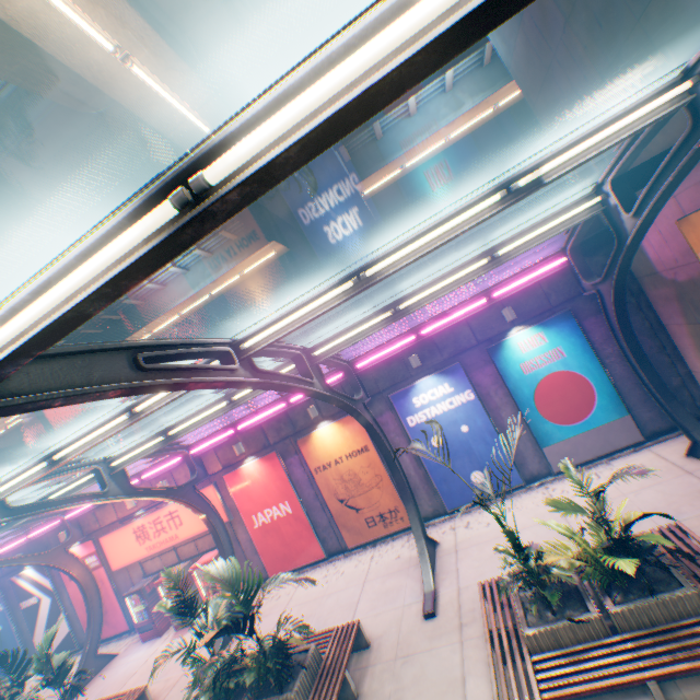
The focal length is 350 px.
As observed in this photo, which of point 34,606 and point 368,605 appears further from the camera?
point 34,606

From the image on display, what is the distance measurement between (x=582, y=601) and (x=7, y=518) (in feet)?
37.9

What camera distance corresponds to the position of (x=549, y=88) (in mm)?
9469

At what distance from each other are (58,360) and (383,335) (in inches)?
385

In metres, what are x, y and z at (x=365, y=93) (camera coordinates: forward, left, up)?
(1.54, -0.07, 1.13)

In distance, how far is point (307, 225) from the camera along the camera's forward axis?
15.1 metres

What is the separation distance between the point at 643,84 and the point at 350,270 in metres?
16.0

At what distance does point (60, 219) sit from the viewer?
41.8 ft

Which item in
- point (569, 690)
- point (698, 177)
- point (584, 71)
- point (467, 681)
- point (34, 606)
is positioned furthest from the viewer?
point (34, 606)

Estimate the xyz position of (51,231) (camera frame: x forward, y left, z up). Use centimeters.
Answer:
(1288, 1096, 437)

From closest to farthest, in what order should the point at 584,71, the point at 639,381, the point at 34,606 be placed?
the point at 584,71 < the point at 639,381 < the point at 34,606

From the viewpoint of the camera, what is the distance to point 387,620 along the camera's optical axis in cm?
857

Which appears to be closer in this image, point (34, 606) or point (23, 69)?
point (23, 69)

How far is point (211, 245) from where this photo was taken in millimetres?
18656

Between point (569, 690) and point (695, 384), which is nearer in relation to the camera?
point (569, 690)

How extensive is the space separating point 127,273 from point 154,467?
14.4 m

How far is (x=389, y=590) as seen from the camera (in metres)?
9.67

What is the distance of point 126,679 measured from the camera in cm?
1201

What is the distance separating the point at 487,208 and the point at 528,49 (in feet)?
27.2

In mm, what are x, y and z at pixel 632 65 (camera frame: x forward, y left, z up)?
(6750, -5453, 5495)

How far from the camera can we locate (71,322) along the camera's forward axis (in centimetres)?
214

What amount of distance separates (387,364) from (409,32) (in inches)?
428

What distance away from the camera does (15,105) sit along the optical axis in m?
10.5
